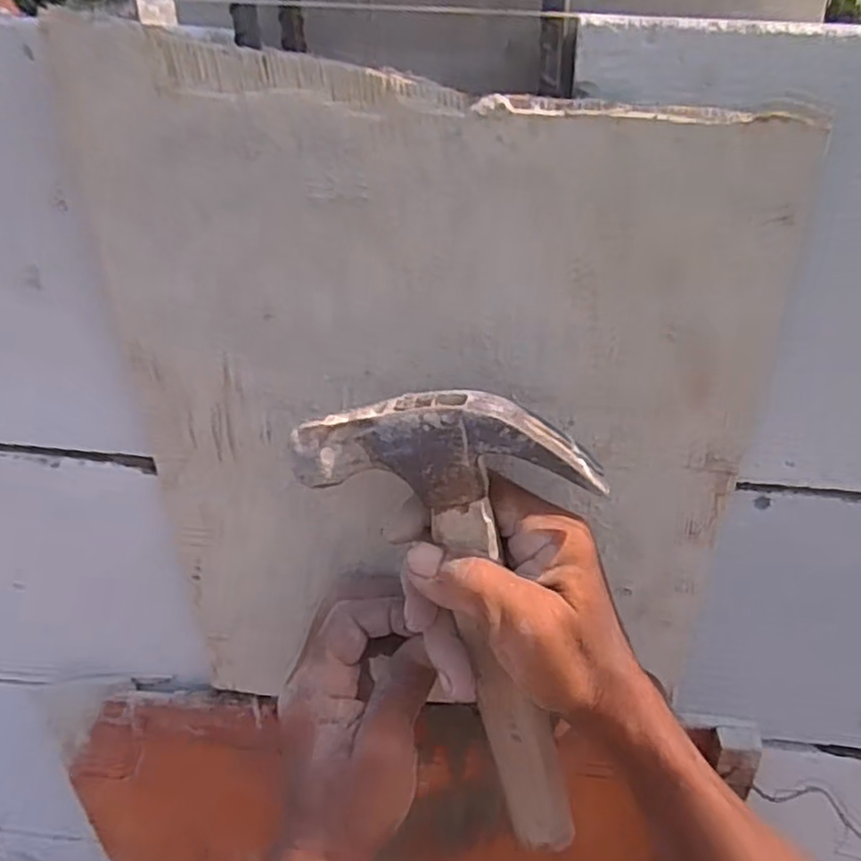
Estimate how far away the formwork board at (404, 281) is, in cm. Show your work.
Edges: (66, 153), (825, 153)
Real span ≈ 37.2 cm
Apparent span = 825 − 66 = 759 px
Focal length ≈ 690 px
Distance from the camera = focal length × real span / apparent span = 690 × 37.2 / 759 = 33.8 cm
